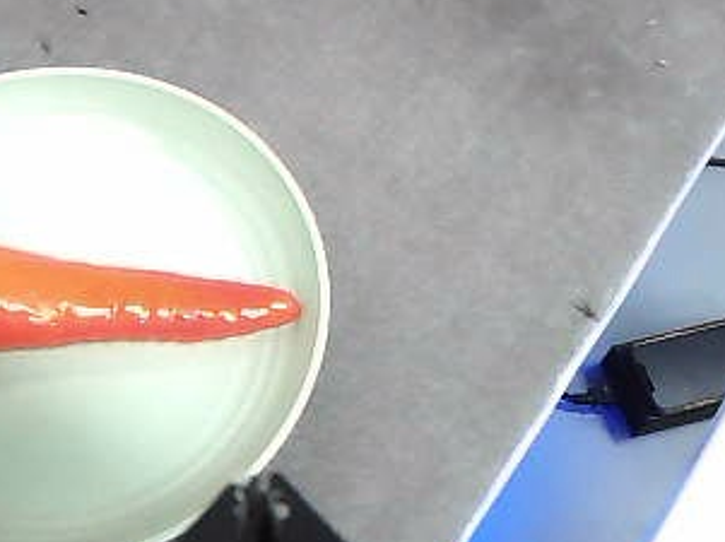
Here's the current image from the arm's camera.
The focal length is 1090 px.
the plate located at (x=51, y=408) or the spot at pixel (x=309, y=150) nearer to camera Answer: The plate located at (x=51, y=408) sits closer.
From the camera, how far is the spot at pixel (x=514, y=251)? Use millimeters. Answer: Around 440 mm.
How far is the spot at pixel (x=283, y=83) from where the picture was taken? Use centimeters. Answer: 46.8 cm or so.
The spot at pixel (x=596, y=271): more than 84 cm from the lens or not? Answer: no
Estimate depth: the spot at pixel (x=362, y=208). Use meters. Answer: About 0.443 m.
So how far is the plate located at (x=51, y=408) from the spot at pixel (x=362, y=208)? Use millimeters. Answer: That's roughly 146 mm.
